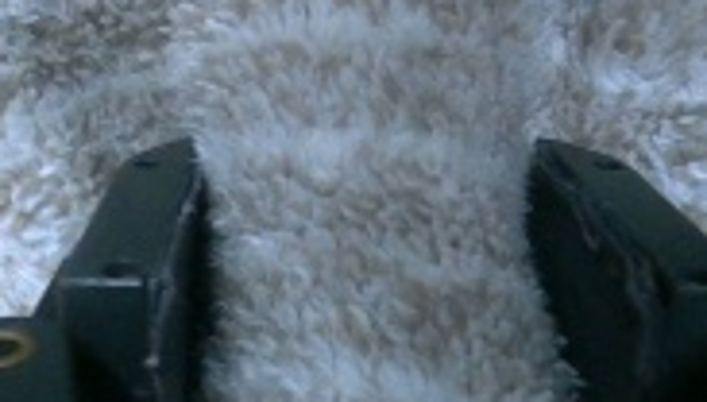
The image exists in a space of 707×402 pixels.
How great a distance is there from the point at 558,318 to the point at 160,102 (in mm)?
59

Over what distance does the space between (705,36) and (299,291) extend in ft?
0.253

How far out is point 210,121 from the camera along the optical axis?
0.341 ft

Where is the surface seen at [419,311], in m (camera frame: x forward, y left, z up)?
(0.089, -0.007, -0.011)

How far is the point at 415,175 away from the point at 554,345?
0.023m

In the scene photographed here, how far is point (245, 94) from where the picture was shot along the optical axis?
0.340 ft

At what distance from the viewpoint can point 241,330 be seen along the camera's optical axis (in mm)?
88

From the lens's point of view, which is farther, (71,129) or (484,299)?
(71,129)

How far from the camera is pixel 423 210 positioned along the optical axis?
3.70 inches

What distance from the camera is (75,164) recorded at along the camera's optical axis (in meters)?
0.111

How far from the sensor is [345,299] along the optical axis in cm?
8.8

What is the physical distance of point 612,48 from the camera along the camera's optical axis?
12.7cm

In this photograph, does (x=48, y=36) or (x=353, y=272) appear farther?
(x=48, y=36)

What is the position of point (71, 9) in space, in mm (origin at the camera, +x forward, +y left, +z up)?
(120, 42, 28)

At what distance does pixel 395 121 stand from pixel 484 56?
0.066 ft

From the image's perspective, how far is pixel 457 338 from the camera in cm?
8.8

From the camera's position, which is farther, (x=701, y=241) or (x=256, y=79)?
(x=256, y=79)

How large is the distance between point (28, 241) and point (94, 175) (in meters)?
0.012

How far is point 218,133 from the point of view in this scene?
101 millimetres

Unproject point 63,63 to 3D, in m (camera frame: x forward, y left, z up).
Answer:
(0.117, 0.042, 0.020)
